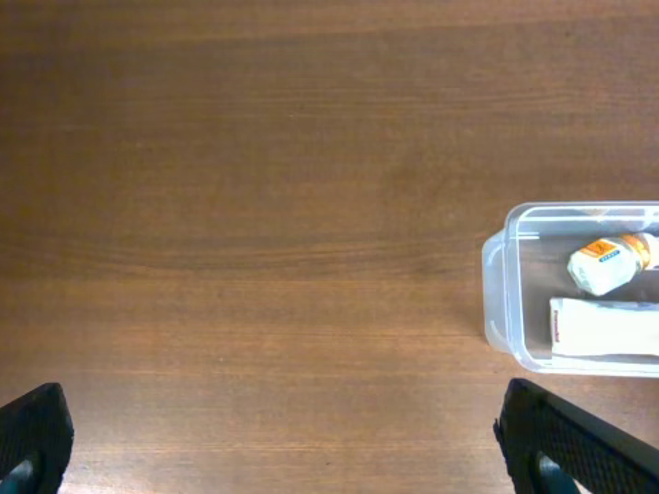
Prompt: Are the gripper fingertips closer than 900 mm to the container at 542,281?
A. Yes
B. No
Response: A. Yes

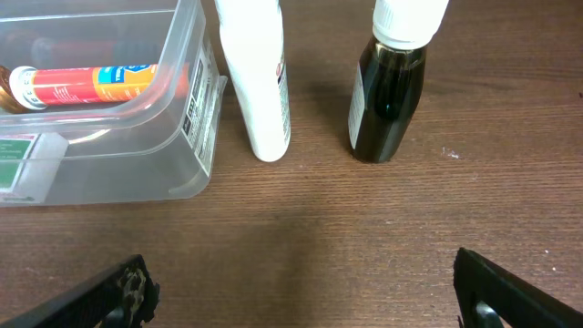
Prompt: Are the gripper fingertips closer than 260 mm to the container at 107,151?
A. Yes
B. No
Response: A. Yes

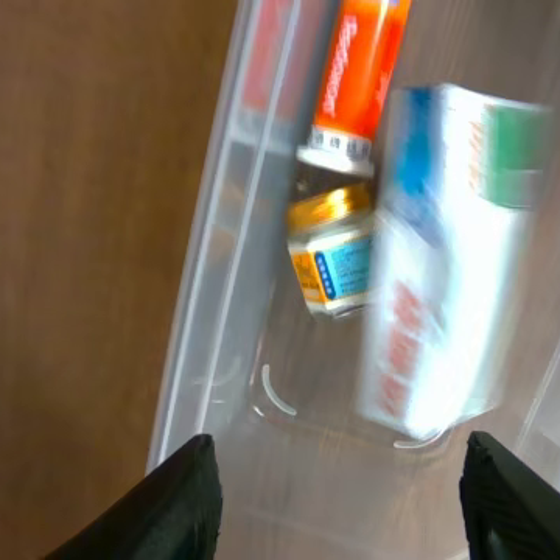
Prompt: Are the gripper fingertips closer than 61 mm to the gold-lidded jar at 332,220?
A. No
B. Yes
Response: A. No

